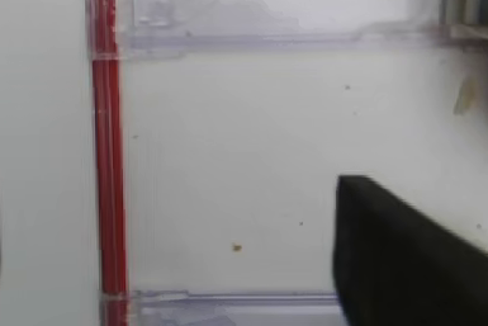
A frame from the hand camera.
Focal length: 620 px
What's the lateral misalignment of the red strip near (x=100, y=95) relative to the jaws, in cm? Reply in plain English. The lateral move that lines the hand up with the red strip near (x=100, y=95) is 2.4 cm to the left.
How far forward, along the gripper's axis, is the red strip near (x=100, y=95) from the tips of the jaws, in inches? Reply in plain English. The fingertips would draw even with the red strip near (x=100, y=95) after a forward move of 4.9 in.
